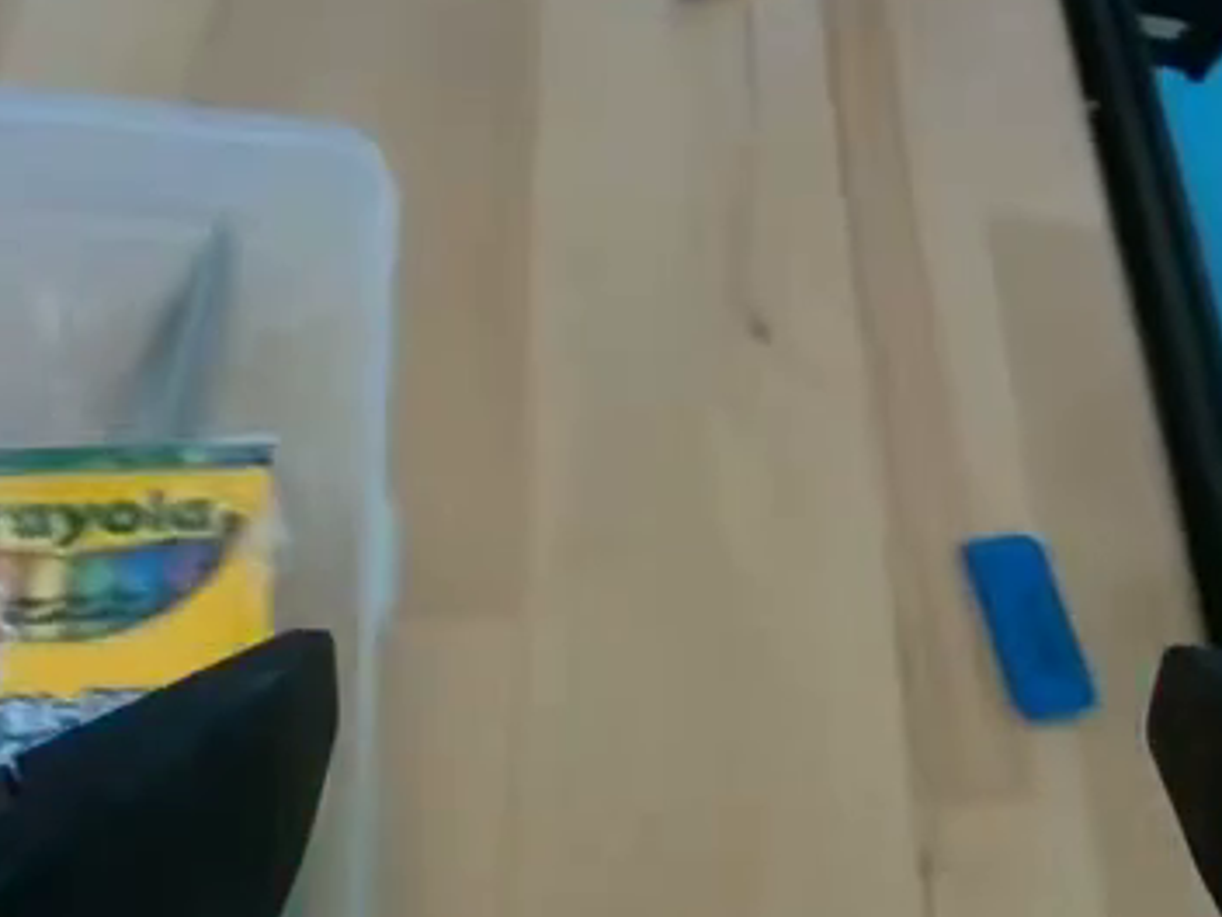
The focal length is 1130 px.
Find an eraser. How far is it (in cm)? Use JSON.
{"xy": [1008, 564], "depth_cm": 30.0}
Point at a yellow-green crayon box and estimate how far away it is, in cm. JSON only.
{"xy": [60, 588], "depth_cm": 20.5}
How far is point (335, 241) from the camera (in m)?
0.28
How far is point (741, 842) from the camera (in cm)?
25.6
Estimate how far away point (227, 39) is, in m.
0.32
